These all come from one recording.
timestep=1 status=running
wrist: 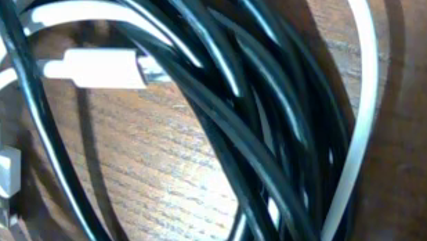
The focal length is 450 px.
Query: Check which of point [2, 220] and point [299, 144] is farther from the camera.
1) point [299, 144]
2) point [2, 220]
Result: 2
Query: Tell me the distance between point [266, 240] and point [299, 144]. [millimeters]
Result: 20 millimeters
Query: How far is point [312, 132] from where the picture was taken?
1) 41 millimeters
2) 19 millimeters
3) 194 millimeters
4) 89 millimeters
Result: 4
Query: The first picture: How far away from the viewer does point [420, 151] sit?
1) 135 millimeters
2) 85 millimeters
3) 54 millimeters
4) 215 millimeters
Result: 2
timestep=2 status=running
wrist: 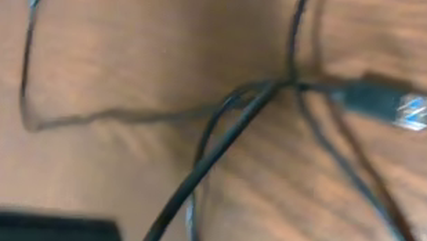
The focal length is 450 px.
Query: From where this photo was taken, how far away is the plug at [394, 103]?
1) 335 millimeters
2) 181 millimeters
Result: 2
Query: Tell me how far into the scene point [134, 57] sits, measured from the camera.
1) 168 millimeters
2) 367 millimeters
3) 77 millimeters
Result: 2
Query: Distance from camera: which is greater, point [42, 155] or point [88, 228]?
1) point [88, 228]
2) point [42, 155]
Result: 2
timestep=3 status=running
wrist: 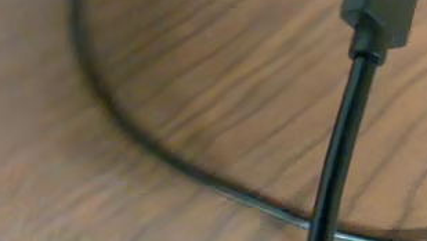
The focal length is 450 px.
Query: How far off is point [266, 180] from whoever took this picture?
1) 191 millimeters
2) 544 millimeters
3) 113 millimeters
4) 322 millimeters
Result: 1
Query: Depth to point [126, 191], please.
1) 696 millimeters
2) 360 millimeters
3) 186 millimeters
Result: 3
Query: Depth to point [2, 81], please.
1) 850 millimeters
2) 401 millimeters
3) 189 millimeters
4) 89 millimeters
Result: 3
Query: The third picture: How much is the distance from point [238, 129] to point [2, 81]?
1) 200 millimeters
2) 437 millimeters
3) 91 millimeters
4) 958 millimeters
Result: 3
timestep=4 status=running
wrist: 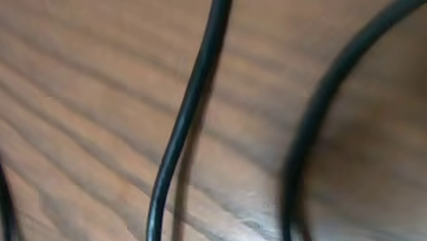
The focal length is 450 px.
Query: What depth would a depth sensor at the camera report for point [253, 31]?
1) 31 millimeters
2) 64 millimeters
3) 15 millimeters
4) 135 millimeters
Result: 4
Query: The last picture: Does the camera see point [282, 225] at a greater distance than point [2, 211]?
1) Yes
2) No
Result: 2
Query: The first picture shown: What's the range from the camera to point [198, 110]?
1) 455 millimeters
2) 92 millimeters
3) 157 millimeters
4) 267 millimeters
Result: 2
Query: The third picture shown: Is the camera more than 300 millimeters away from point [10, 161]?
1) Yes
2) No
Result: 2
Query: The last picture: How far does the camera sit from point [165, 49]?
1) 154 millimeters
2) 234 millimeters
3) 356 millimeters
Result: 1
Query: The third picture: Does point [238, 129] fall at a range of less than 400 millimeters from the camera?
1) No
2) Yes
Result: 2
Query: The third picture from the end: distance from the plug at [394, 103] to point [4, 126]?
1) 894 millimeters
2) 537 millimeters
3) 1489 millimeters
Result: 2
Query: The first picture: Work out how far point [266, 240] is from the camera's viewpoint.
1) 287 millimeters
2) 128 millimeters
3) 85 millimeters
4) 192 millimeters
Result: 3
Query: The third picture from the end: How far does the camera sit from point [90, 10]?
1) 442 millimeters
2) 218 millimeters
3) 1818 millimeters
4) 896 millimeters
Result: 1
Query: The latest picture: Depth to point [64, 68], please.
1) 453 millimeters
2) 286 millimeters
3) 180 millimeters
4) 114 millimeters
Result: 3
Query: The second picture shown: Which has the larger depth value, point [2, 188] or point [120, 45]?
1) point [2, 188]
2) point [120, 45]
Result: 1
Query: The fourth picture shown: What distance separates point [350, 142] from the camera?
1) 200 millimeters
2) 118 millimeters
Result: 2
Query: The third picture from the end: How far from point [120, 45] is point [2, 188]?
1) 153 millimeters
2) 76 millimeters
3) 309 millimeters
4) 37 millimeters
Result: 3
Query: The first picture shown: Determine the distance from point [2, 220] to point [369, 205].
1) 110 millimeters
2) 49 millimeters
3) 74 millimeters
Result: 1
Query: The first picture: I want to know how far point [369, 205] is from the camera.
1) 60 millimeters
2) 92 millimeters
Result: 2
